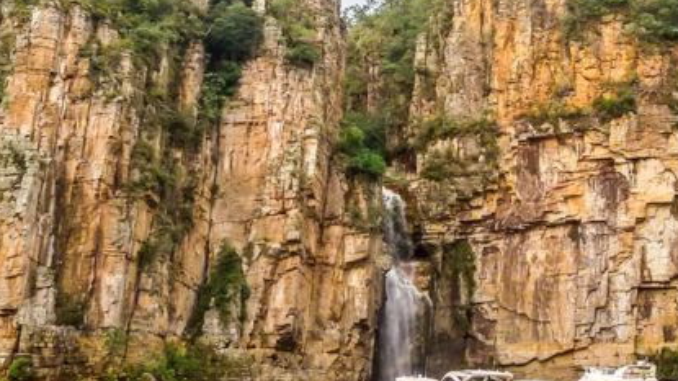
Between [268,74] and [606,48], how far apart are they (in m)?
19.8

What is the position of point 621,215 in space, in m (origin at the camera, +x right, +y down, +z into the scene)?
(15.21, 1.33, 49.85)

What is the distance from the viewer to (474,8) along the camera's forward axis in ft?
194

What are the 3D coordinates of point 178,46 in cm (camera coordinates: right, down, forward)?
(-852, -767, 5006)

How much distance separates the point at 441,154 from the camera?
5492 centimetres

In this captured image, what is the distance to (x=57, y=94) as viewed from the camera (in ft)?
142

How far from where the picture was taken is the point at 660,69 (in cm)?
5232

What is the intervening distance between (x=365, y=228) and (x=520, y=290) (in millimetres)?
9270

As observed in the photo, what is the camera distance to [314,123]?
4964 cm

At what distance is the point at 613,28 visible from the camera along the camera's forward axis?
5407cm

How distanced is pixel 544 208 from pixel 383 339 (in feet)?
37.5

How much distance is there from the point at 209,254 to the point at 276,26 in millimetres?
13624

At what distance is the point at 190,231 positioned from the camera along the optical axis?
4710 cm

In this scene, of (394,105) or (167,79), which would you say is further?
(394,105)

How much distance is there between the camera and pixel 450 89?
188ft

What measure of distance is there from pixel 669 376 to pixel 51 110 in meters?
32.4

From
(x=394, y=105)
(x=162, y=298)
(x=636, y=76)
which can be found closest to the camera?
(x=162, y=298)

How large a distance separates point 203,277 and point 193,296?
1235 millimetres

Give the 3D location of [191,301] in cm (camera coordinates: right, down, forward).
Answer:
(-711, 537, 4603)

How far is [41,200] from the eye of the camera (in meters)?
41.1

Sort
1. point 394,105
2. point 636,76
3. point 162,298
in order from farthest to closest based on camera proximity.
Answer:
point 394,105, point 636,76, point 162,298

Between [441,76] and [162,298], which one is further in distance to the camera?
[441,76]

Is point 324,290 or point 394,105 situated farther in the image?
point 394,105
